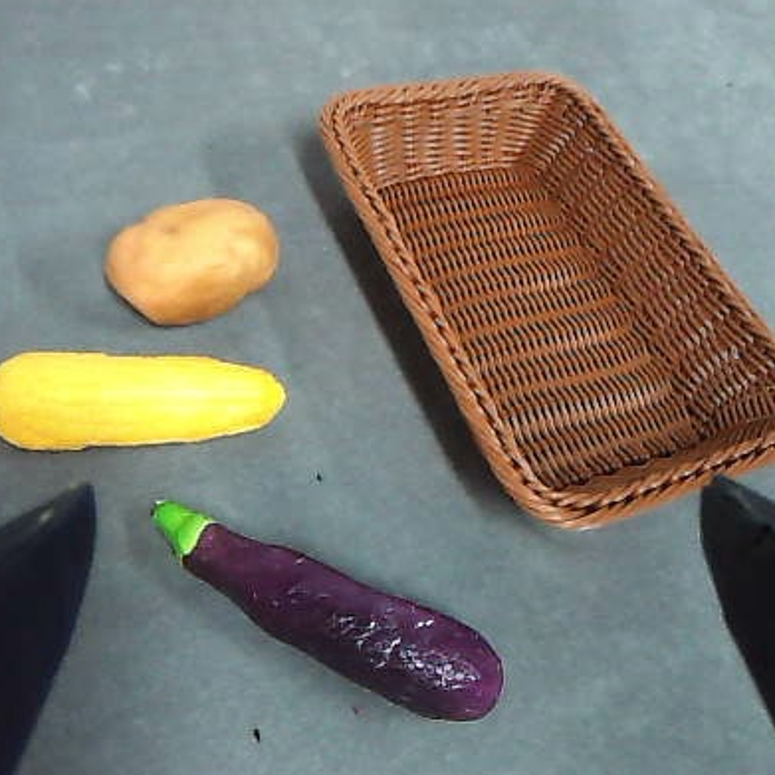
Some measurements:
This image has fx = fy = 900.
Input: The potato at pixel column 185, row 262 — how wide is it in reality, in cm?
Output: 8.5 cm
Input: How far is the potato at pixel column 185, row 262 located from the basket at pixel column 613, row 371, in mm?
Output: 253 mm
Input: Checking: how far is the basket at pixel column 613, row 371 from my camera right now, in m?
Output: 0.529 m
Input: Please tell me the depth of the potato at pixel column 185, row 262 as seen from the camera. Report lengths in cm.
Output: 44.7 cm
